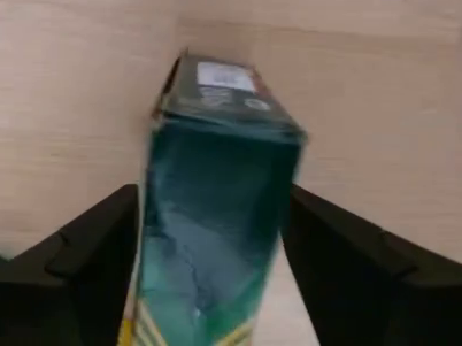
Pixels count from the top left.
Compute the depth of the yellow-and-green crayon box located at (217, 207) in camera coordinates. 7.0 centimeters
